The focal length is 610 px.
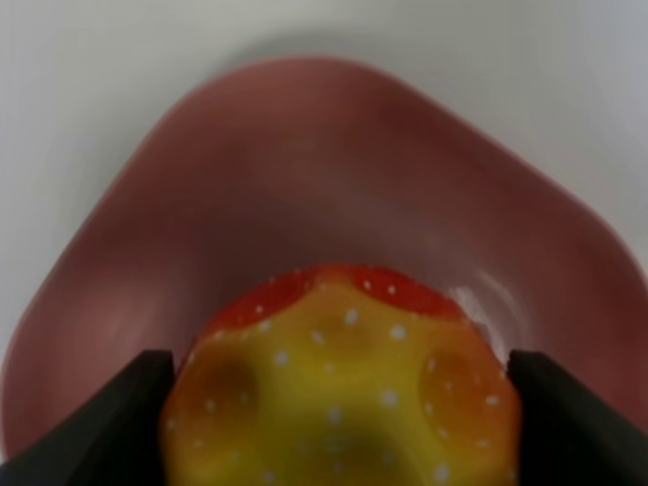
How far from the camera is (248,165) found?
0.156m

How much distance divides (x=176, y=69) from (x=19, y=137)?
0.044 m

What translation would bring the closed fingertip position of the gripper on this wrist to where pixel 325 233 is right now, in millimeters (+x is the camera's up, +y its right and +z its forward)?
(33, -3, 37)

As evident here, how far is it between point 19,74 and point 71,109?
0.016 metres

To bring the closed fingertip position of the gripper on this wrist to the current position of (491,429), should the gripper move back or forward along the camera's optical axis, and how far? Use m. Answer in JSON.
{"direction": "back", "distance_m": 0.032}

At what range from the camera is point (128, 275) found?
157mm

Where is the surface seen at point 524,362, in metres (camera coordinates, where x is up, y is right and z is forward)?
(-0.022, 0.036, 0.113)

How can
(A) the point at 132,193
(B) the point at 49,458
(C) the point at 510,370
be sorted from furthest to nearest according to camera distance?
(A) the point at 132,193
(C) the point at 510,370
(B) the point at 49,458

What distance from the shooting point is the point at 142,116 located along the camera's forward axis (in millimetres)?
161

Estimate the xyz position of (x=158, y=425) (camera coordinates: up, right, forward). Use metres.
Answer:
(-0.030, -0.027, 0.101)

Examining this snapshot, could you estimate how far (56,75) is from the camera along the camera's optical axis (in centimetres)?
16.1

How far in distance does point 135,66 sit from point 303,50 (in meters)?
0.044

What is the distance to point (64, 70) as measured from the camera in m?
0.162

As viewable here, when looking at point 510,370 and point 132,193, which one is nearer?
point 510,370

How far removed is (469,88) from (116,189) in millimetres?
93

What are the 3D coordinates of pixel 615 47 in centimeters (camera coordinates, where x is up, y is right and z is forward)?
(5.1, 7.4, 16.0)

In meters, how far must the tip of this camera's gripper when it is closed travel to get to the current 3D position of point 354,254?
0.046

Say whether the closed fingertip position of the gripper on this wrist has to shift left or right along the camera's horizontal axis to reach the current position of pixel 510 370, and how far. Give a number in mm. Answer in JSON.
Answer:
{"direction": "right", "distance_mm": 32}

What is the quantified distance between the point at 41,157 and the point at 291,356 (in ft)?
0.361

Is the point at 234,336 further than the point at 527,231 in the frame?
No

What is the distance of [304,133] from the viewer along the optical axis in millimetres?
156

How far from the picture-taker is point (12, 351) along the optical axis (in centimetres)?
15.3

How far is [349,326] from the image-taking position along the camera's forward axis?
86 mm

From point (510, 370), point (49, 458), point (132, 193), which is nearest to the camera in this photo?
point (49, 458)

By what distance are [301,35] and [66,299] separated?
9.0cm

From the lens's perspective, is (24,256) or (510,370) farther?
(24,256)

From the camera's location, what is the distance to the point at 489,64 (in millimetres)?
160
